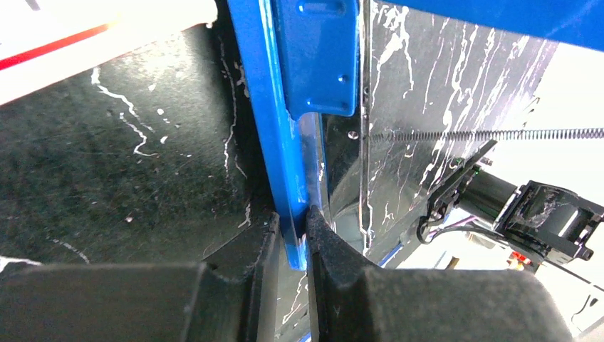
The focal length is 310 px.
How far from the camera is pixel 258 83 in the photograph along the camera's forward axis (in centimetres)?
8.9

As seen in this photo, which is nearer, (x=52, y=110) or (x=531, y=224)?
(x=52, y=110)

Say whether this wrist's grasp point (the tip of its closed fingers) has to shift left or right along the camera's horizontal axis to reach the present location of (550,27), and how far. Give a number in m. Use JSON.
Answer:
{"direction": "right", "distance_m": 0.052}

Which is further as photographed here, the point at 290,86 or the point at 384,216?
the point at 384,216

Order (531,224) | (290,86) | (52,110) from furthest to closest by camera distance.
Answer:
1. (531,224)
2. (290,86)
3. (52,110)

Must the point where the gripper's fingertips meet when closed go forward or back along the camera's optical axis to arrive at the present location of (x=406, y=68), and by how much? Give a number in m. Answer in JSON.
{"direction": "forward", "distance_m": 0.031}

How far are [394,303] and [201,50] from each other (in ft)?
0.283

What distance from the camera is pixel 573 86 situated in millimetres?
517

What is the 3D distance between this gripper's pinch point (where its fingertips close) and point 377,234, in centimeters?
16.7

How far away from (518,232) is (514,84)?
19.0 cm

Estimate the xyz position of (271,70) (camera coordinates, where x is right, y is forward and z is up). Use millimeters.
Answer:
(-7, 86, 29)

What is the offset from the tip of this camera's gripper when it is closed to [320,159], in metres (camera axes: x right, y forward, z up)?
(0.012, -0.024, 0.023)

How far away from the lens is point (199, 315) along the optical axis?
1.40 inches

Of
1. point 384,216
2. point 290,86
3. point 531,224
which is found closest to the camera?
point 290,86

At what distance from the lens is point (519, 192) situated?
388 mm

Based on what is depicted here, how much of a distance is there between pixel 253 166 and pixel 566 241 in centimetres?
38.1

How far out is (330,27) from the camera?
7.8 centimetres

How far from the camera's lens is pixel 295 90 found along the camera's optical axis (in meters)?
0.094

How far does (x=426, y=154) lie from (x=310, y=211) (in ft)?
0.627

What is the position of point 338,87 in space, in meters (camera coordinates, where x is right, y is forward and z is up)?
(0.012, 0.089, 0.025)

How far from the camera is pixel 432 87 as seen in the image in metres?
0.221

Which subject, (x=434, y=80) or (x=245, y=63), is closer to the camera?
(x=245, y=63)

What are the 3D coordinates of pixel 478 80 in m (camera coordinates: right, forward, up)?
(0.170, 0.285, 0.088)

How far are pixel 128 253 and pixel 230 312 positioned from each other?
7.4cm

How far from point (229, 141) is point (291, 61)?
1.61 inches

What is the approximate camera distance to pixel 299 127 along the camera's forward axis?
4.46 inches

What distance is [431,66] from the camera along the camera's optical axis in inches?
7.97
